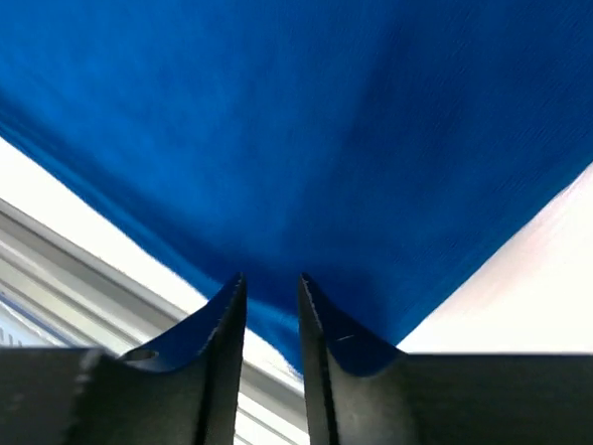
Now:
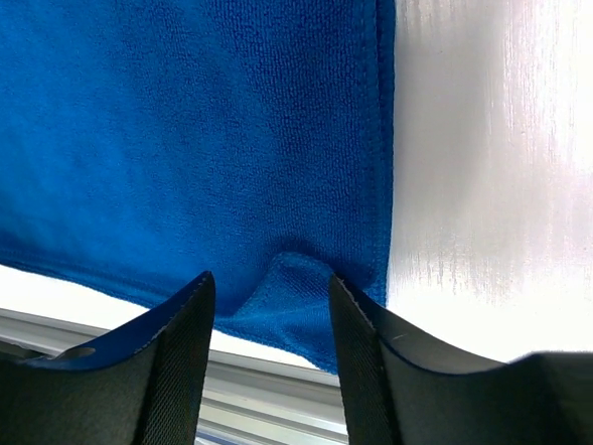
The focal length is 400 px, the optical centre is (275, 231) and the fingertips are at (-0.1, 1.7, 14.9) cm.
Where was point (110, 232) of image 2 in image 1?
[141, 157]
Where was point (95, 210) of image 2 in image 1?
[141, 126]
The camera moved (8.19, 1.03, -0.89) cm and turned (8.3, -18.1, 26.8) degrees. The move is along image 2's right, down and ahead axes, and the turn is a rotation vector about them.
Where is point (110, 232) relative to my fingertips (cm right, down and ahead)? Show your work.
Match in image 1: (141, 157)
Lens distortion: small
Corrected for the turn = (141, 157) rotated by (-8.3, 18.1, -26.8) degrees = (264, 252)
Parallax in x = 264 - 110 = 154 px
Pixels from centre = 264 - 275 = -11 px
Depth = (focal length · move right - pixels from centre · move ahead) / parallax = (400 · 8.19 - (-11) · (-0.89)) / 154 = (3276 - 9.79) / 154 = 3266.21 / 154 = 21.2 cm
Right of the camera = (x - centre x) · depth / focal length = (110 - 275) · 21.2 / 400 = -8.7 cm
Down from the camera = (y - centre y) · depth / focal length = (232 - 231) · 21.2 / 400 = 0.1 cm
Offset = (right, down, depth) - fingertips = (-8.7, 0.1, 21.2) - (-0.1, 1.7, 14.9) = (-8.6, -1.6, 6.3) cm
If I closed now, would that point be between the fingertips? no
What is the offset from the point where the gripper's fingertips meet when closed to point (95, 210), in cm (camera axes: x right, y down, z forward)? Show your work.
Match in image 1: (141, 126)
Lens distortion: small
Corrected for the turn = (141, 126) rotated by (-8.3, 18.1, -26.8) degrees = (252, 227)
Parallax in x = 252 - 95 = 157 px
Pixels from centre = 252 - 275 = -23 px
Depth = (focal length · move right - pixels from centre · move ahead) / parallax = (400 · 8.19 - (-23) · (-0.89)) / 157 = (3276 - 20.47) / 157 = 3255.53 / 157 = 20.7 cm
Right of the camera = (x - centre x) · depth / focal length = (95 - 275) · 20.7 / 400 = -9.3 cm
Down from the camera = (y - centre y) · depth / focal length = (210 - 231) · 20.7 / 400 = -1.1 cm
Offset = (right, down, depth) - fingertips = (-9.3, -1.1, 20.7) - (-0.1, 1.7, 14.9) = (-9.2, -2.8, 5.8) cm
If I closed now, would that point be between the fingertips? no
